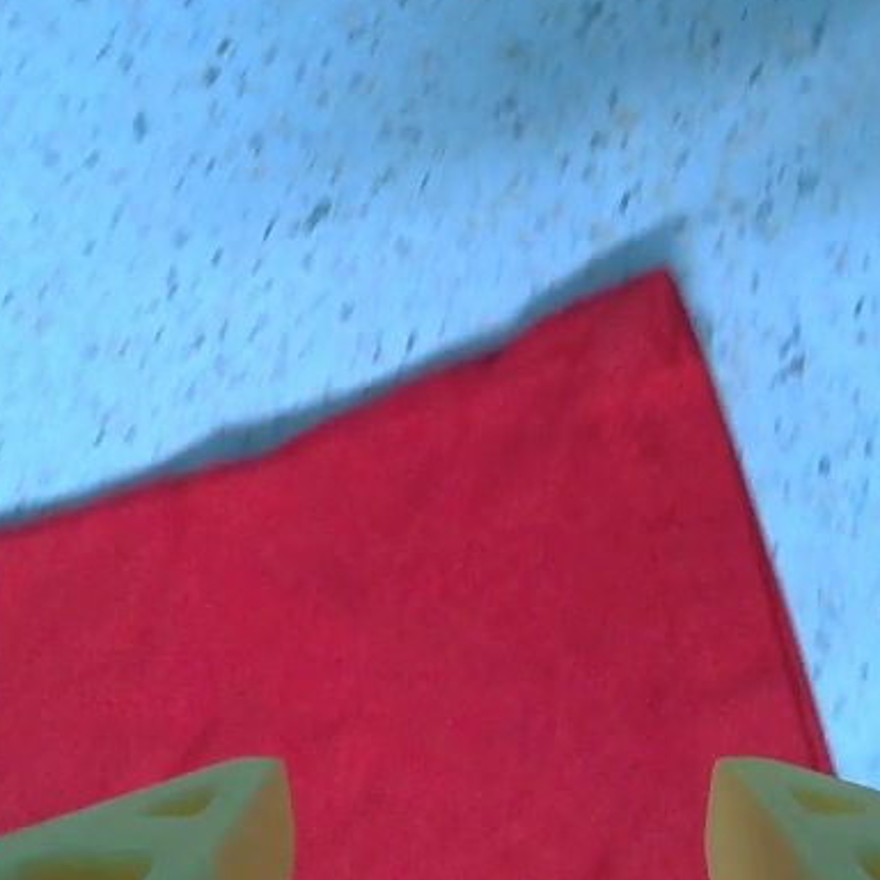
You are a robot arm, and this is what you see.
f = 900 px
Prompt: Can you tell me the distance from the gripper's fingers to the red cloth at (489, 603)? (Unit: inches) Reply in plain English.
Response: From the end effector fingertips to the red cloth at (489, 603) it is 3.9 inches.

